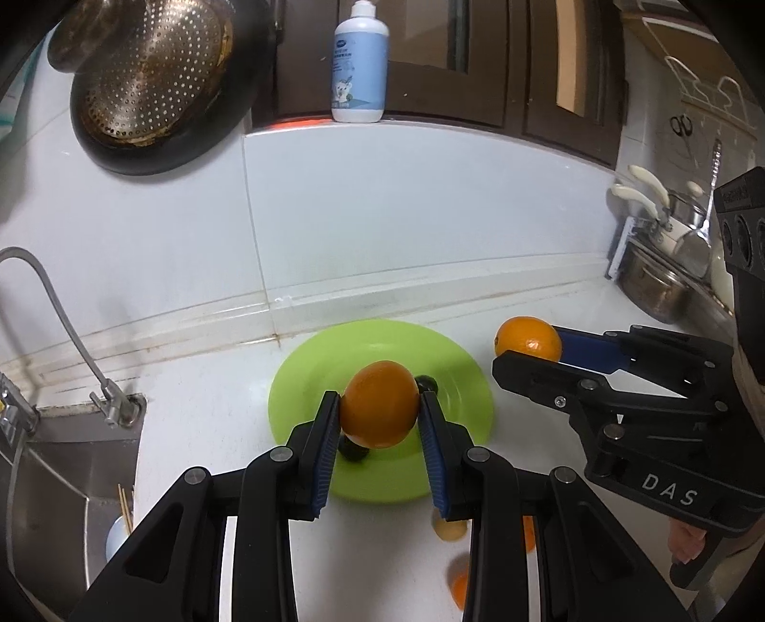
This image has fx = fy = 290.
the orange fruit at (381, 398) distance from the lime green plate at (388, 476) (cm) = 15
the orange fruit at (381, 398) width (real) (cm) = 3
